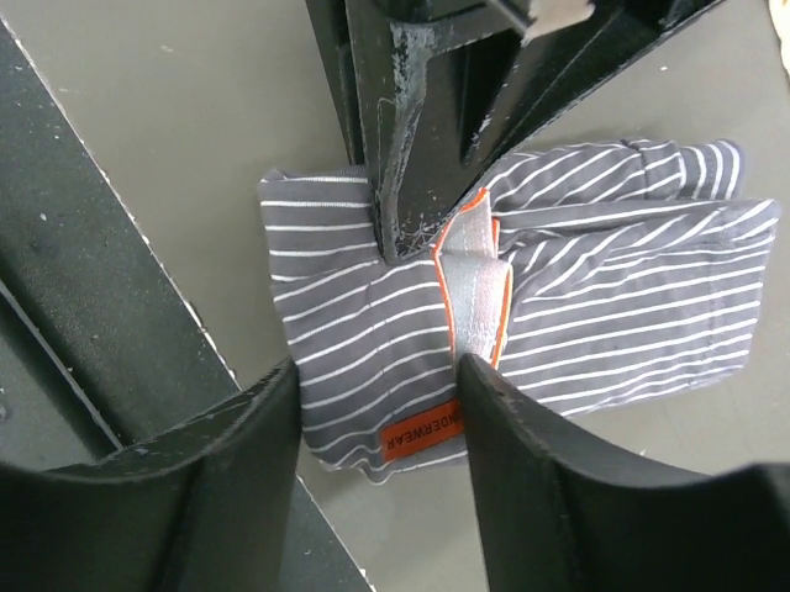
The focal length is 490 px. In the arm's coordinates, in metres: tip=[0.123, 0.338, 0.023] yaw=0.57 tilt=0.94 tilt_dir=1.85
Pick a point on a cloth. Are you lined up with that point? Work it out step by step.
Cloth: at (635, 255)
Where the gripper would land if it went straight down: (382, 365)
Gap right in the image ≈ 0.083 m
Gap up in the image ≈ 0.036 m
Image right, in the arm's axes = (cos(yaw), sin(yaw)) = (cos(0.57), sin(0.57)) = (0.842, 0.540)
Image up, in the arm's axes = (-sin(yaw), cos(yaw)) = (-0.540, 0.842)
Move = gap right × image right + gap up × image up = 0.083 × (0.842, 0.540) + 0.036 × (-0.540, 0.842) = (0.050, 0.075) m
Goal = tip + move = (0.123, 0.338) + (0.050, 0.075) = (0.173, 0.413) m
Distance to move = √(0.050² + 0.075²) = 0.090 m
Lined up (within 0.02 m)? 0.090 ≥ 0.02, so no
